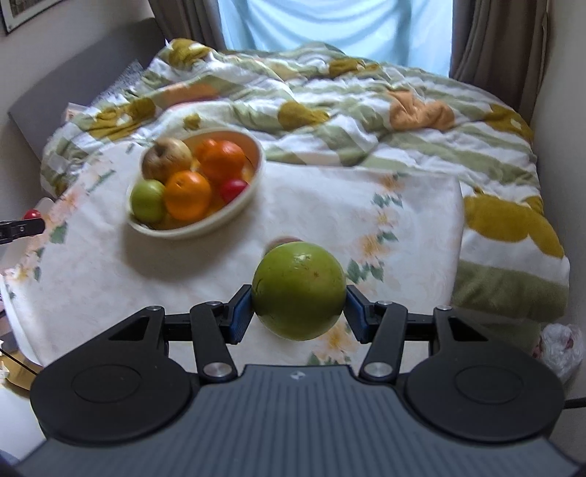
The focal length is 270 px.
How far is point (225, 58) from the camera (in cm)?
95.6
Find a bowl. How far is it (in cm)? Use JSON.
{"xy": [251, 146], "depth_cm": 34.7}
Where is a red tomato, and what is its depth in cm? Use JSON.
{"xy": [230, 189], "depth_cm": 29.7}
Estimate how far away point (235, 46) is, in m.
1.395
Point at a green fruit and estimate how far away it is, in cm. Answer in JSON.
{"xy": [297, 282], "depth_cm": 11.1}
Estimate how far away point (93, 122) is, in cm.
83.9
